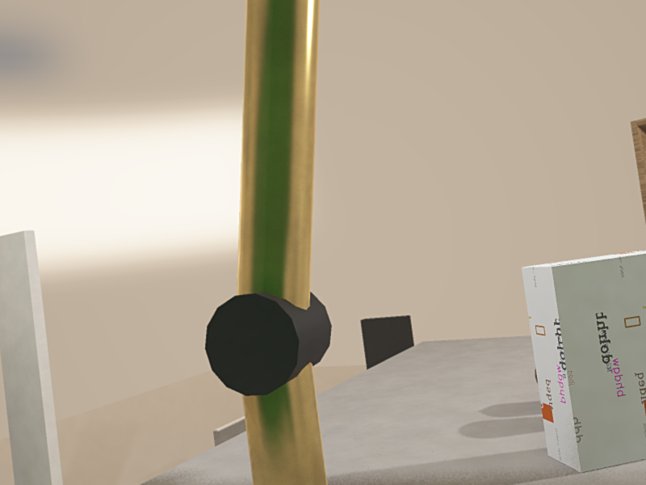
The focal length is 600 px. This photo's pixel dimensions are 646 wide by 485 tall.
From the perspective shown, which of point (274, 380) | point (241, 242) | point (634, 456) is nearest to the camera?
point (274, 380)

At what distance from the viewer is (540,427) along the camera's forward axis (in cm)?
79.3

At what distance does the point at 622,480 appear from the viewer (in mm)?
593

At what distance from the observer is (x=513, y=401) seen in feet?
3.08

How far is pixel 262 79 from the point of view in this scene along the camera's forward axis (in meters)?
0.46

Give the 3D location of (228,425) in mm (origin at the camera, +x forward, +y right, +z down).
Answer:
(2711, -425, 826)

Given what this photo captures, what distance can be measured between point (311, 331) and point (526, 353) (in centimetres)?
98.2

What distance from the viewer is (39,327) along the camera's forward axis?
7.071 feet

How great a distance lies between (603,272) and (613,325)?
5.7 centimetres

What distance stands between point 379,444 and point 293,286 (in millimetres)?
431

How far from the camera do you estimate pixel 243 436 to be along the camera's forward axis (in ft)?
3.07

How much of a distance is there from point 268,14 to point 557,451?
545mm

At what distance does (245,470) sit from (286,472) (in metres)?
0.35

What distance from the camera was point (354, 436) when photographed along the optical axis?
863mm

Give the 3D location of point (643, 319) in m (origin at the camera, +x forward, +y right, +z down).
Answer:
(0.648, 0.346, 0.083)

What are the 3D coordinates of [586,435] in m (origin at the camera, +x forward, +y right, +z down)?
(0.627, 0.276, 0.201)

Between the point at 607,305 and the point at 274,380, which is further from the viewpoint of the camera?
the point at 607,305

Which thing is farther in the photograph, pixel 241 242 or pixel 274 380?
pixel 241 242

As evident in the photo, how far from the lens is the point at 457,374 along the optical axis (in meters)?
1.19

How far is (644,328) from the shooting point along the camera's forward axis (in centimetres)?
64.7

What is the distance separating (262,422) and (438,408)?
1.841ft

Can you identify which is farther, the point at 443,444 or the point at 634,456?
the point at 443,444

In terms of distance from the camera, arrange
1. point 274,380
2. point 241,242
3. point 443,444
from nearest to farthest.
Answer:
point 274,380, point 241,242, point 443,444
